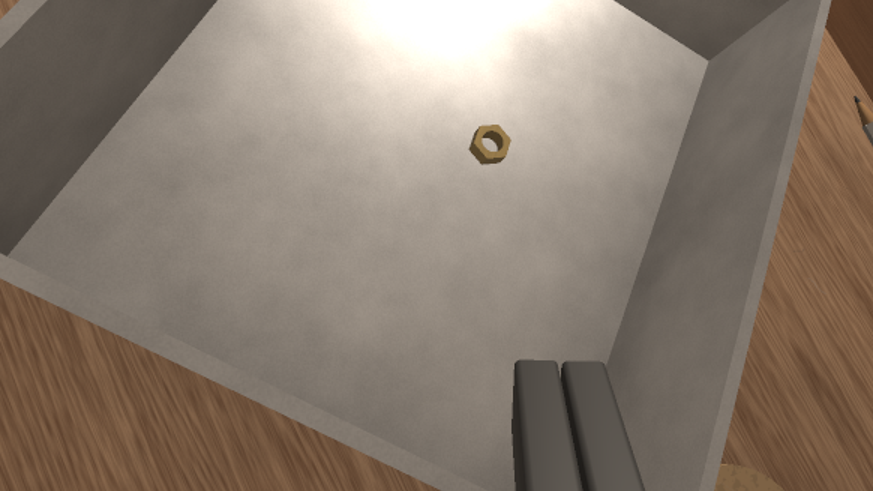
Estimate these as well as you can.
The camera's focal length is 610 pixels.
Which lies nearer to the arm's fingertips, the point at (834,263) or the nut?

the nut

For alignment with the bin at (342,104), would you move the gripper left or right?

left

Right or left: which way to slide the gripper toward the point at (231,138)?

left

